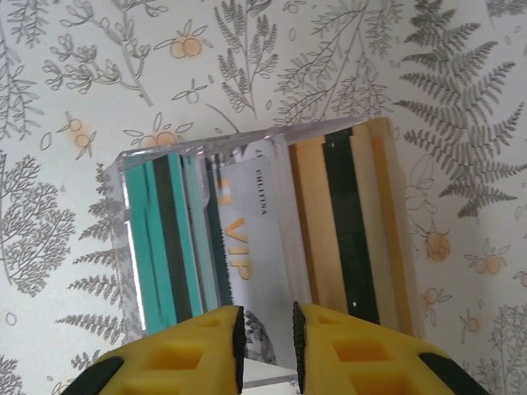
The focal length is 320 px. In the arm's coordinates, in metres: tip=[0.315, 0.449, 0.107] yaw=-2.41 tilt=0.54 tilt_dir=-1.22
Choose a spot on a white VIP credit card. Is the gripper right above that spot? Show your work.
White VIP credit card: pixel (244, 183)
Where the gripper would land: (246, 288)
Gap right in the image ≈ 0.000 m
Gap up in the image ≈ 0.045 m
Image right, in the arm's axes = (cos(yaw), sin(yaw)) = (cos(-2.41), sin(-2.41)) = (-0.744, -0.668)
Image up, in the arm's axes = (-sin(yaw), cos(yaw)) = (0.668, -0.744)
Move = gap right × image right + gap up × image up = 0.000 × (-0.744, -0.668) + 0.045 × (0.668, -0.744) = (0.030, -0.033) m
Goal = tip + move = (0.315, 0.449) + (0.030, -0.033) = (0.345, 0.416) m
Length of the move = √(0.030² + (-0.033)²) = 0.045 m
Lined up (within 0.02 m)? 0.045 ≥ 0.02, so no
